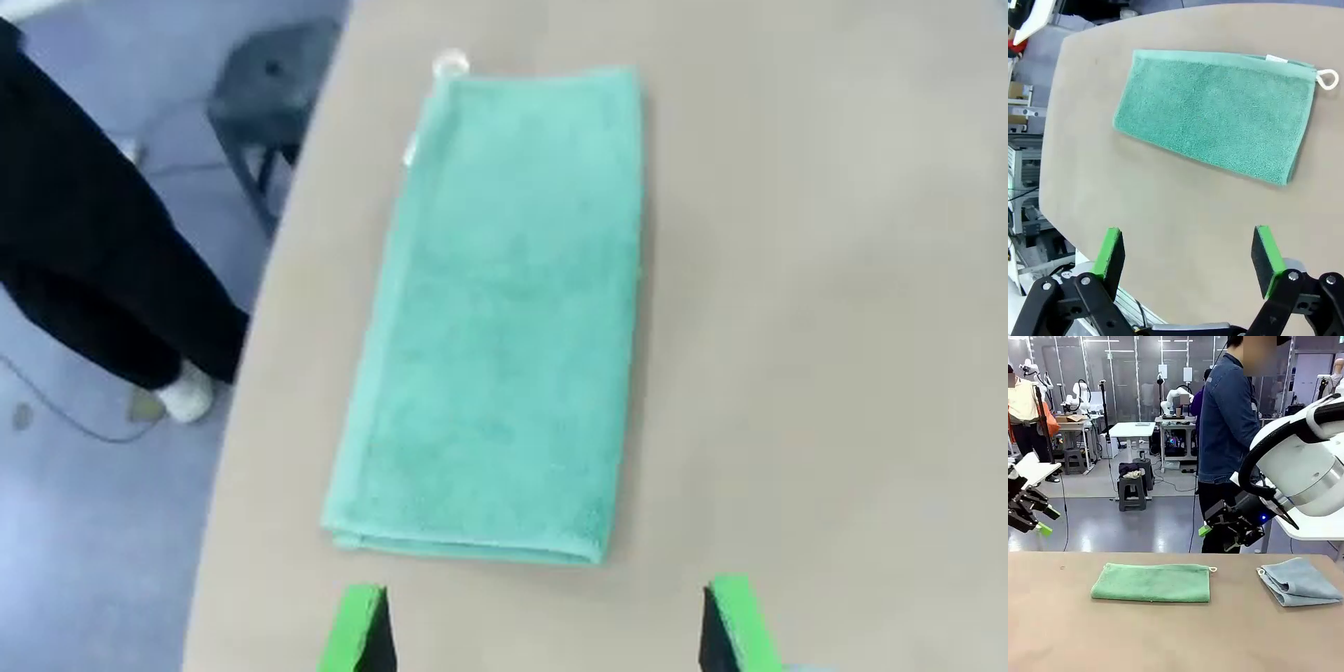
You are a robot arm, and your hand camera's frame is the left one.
the green towel at column 497, row 315 - width: 7 inches
distance from camera to the green towel at column 497, row 315: 18 inches
